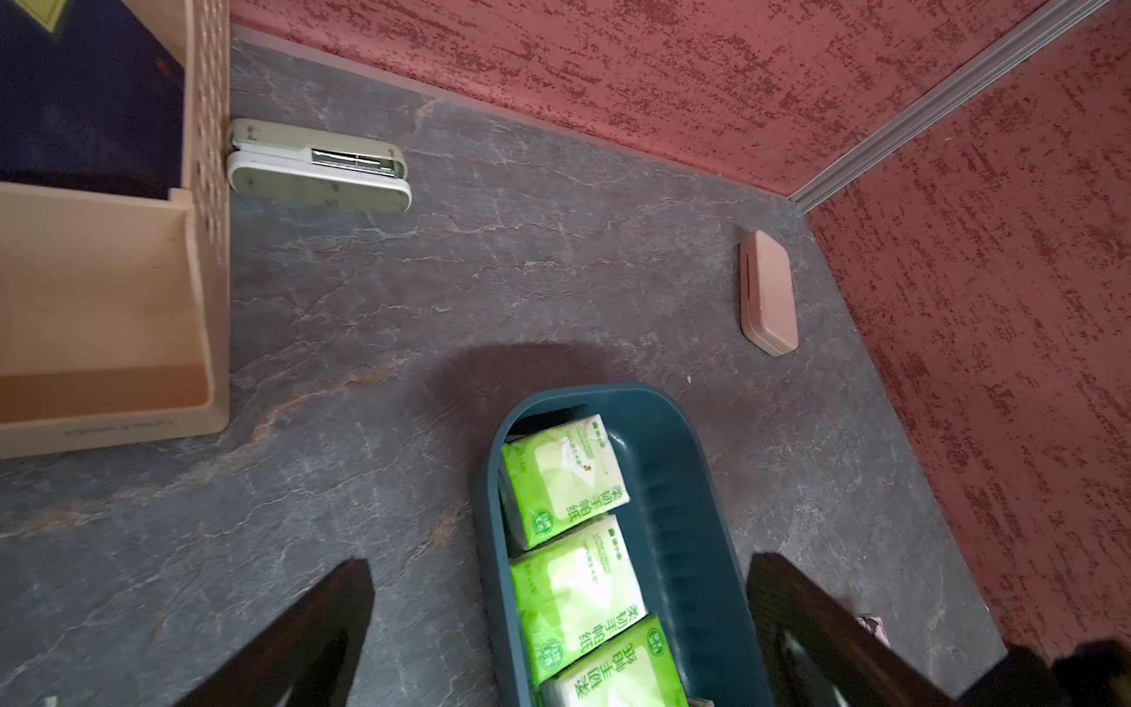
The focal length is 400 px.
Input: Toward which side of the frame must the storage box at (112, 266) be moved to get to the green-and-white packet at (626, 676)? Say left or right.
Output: Right.
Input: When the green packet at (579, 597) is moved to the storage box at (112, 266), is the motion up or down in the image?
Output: Up.
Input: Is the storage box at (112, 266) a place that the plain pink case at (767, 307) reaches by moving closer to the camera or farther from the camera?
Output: Closer.
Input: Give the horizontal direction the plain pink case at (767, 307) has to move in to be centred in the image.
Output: Left.
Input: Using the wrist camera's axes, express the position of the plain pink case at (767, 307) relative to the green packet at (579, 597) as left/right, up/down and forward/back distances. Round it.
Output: Right by 10 inches; up by 7 inches; forward by 11 inches.
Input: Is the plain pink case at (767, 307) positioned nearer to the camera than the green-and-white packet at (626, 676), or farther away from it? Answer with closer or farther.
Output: Farther.
